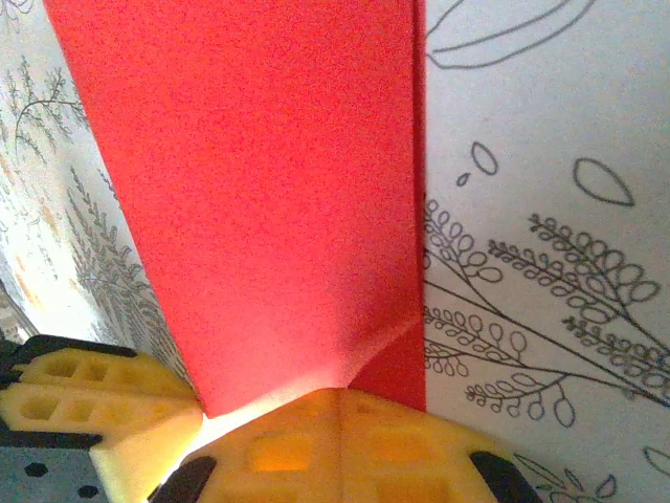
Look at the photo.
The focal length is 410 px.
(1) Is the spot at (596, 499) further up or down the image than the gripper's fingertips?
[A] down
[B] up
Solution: A
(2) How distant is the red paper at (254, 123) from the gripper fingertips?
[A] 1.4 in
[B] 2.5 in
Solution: B
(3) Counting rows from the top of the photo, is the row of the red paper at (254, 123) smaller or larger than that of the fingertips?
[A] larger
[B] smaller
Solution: B
